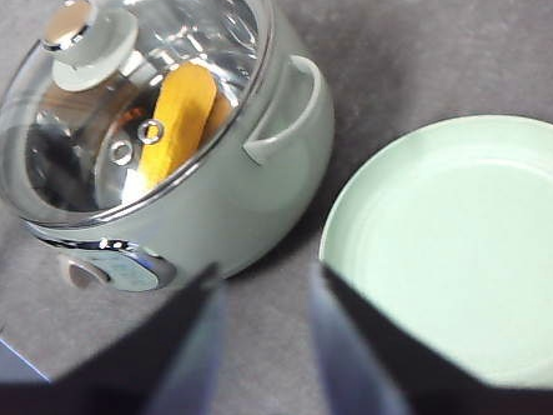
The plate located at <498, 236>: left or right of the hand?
right
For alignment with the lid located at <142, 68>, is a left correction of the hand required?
Yes.
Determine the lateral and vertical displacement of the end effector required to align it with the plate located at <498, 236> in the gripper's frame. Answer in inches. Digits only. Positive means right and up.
[6.0, -4.1]
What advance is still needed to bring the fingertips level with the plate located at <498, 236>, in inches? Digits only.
8.4
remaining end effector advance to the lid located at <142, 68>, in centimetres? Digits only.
38.5
